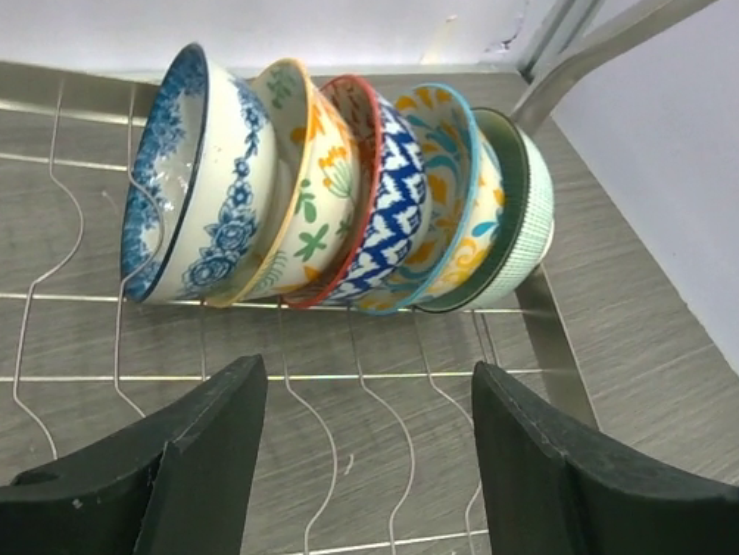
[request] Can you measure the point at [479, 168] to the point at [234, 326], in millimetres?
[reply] 166
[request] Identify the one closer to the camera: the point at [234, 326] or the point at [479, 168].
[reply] point at [479, 168]
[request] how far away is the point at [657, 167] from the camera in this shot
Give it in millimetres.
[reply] 546
